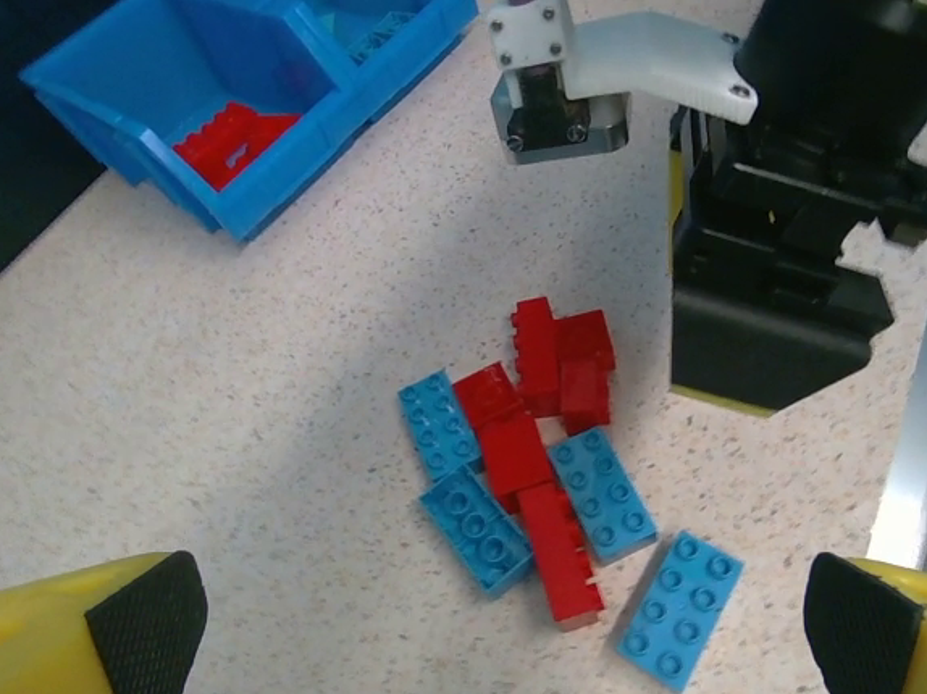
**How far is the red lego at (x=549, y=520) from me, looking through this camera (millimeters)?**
303 millimeters.

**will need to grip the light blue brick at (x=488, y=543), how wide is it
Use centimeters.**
3.1 centimeters.

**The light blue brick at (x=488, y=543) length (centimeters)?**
6.5 centimeters.

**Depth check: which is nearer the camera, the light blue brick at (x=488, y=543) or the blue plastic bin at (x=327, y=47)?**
The light blue brick.

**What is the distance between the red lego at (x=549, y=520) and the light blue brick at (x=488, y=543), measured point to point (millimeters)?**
35 millimeters.

